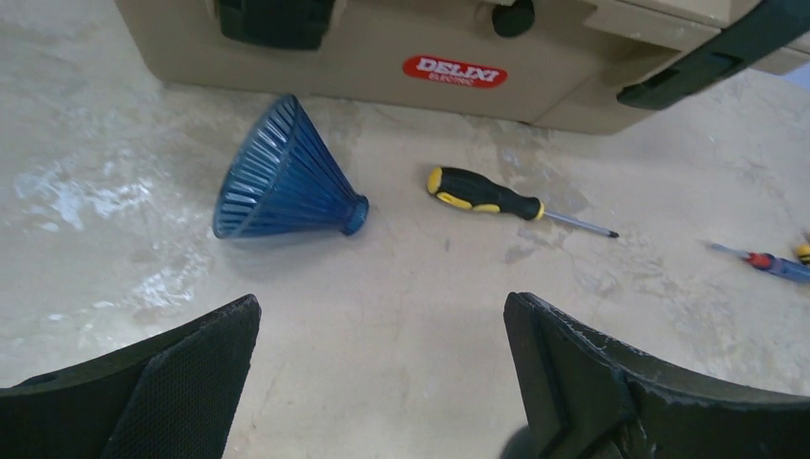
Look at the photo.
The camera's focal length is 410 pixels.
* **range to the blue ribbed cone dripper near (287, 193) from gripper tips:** 11 cm
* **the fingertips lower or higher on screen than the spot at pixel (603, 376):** higher
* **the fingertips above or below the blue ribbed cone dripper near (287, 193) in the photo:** below
